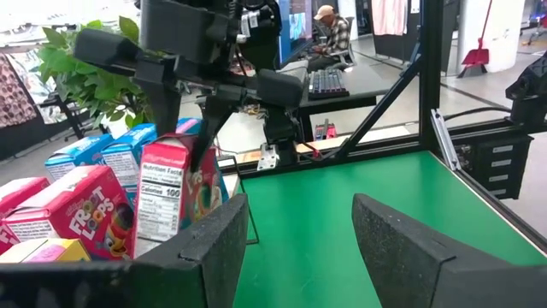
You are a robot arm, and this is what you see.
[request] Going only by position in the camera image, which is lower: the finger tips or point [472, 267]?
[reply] point [472, 267]
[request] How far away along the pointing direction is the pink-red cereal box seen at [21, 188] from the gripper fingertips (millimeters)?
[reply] about 126 mm
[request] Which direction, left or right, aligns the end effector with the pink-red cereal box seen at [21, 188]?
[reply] left
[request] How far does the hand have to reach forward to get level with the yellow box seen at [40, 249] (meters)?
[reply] about 0.02 m
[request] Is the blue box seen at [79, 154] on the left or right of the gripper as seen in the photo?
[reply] left
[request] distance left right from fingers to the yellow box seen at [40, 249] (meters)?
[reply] left: 0.14 m
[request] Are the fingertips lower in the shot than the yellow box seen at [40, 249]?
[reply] no
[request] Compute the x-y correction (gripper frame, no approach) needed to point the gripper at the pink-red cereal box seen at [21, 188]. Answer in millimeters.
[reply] left: 241 mm / down: 57 mm
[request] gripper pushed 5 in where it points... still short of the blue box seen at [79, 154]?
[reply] yes
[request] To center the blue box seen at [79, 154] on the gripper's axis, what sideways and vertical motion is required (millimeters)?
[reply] left: 239 mm / down: 50 mm
